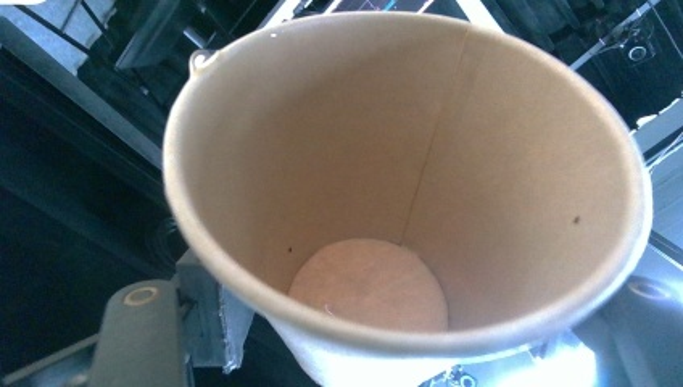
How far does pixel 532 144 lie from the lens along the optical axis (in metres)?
0.09

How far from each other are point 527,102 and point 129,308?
0.10 metres

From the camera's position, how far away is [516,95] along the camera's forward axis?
3.37 inches

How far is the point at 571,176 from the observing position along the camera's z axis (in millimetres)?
74

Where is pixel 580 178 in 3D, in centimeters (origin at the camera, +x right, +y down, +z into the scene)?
(4.9, -0.3, 7.1)

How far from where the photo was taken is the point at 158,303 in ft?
0.21

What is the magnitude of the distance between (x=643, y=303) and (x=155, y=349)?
0.08m

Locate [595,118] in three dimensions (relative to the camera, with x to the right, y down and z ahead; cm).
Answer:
(5.0, -1.5, 6.9)

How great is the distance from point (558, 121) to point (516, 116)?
1.1cm

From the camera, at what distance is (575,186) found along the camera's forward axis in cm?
7.2

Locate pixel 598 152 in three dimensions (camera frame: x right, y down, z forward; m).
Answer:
(0.050, -0.008, 0.068)

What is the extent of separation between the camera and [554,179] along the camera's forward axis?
3.10 inches

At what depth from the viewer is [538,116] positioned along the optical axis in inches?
3.22

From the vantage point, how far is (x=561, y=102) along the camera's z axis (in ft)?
0.25

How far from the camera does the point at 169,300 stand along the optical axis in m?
0.06
